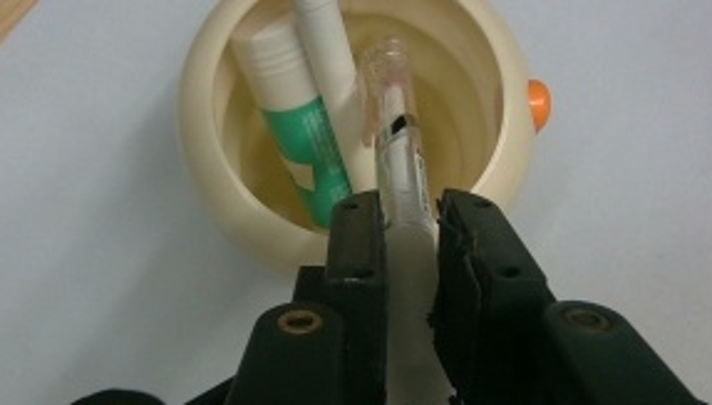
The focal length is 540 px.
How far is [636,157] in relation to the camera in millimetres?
249

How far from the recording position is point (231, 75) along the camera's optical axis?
0.494ft

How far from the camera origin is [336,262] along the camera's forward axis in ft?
0.274

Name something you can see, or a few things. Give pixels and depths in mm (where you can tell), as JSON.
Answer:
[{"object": "cream holder", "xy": [219, 145], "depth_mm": 140}, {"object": "clear pen", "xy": [405, 212]}]

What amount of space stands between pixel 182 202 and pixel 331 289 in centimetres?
17.3

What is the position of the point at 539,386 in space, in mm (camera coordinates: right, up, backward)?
(26, -26, -74)

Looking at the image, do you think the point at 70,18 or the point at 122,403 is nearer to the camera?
the point at 122,403

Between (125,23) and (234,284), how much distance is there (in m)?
0.130

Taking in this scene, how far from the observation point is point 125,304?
0.740 feet

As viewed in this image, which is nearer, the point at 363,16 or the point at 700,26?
the point at 363,16

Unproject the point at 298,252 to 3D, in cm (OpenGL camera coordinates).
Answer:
(-1.5, -1.3, -14.0)

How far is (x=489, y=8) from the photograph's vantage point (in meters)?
0.150

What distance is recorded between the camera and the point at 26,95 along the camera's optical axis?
24.0cm

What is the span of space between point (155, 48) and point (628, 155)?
8.79 inches

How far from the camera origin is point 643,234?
0.796 ft

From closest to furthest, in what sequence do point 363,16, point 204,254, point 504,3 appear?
1. point 363,16
2. point 204,254
3. point 504,3

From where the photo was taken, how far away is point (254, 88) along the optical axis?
154 mm
